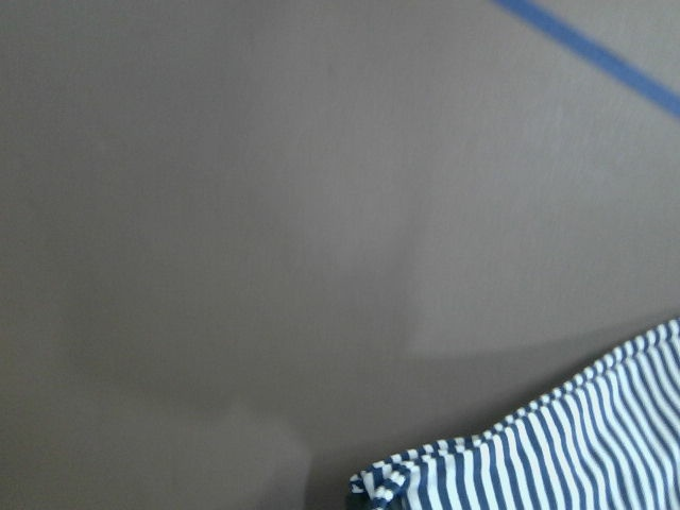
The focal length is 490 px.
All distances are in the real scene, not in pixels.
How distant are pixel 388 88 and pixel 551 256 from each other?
0.327ft

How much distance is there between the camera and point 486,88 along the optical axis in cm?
20.9

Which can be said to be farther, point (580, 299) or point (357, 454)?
point (580, 299)

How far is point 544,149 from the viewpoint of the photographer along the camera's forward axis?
213 mm

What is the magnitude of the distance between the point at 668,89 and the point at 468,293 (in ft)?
0.436

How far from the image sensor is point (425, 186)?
20.3cm

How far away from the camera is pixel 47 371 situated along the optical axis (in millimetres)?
179

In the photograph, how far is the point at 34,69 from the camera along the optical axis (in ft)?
0.607

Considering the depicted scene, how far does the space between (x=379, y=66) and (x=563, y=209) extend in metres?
0.100

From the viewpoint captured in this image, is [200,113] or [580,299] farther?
[580,299]

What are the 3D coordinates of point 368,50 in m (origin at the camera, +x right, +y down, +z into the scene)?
(0.011, -0.085, 0.203)

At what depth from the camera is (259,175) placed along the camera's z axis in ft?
0.633

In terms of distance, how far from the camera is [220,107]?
0.630 ft

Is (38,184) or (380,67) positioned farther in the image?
(380,67)

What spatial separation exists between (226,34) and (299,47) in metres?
0.029

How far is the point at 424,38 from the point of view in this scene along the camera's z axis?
0.206 metres

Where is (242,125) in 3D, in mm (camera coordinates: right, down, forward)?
(-38, -51, 193)

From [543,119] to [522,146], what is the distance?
0.051 feet

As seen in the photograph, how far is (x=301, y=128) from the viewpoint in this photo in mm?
196

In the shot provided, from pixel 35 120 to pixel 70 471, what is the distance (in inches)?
5.09

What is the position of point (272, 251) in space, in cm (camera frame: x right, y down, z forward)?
(-2.6, -0.3, 19.2)
